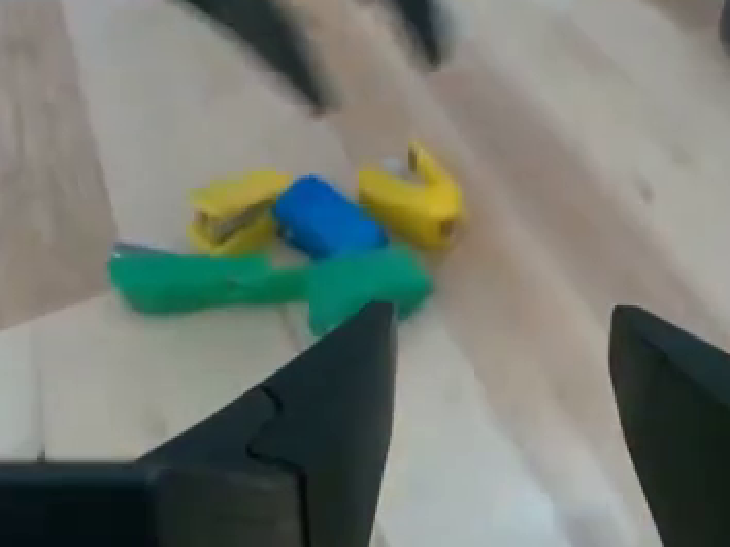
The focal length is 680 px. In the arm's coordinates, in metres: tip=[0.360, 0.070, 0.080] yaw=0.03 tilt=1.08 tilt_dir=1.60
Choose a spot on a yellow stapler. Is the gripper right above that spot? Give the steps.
Yellow stapler: at (411, 201)
Spot straight below the gripper: (483, 513)
Offset right in the picture ~ -0.022 m
Offset up in the picture ~ 0.095 m
Picture right, in the arm's axes = (cos(yaw), sin(yaw)) = (cos(0.03), sin(0.03)) = (1.000, 0.030)
Picture up, in the arm's axes = (-sin(yaw), cos(yaw)) = (-0.030, 1.000)
Move = offset right * picture right + offset up * picture up = -0.022 * (1.000, 0.030) + 0.095 * (-0.030, 1.000) = (-0.025, 0.094) m
Goal = tip + move = (0.360, 0.070) + (-0.025, 0.094) = (0.335, 0.164) m
Length of the move = sqrt((-0.025)**2 + 0.094**2) = 0.097 m
Lined up (within 0.02 m)? 0.097 >= 0.02, so no
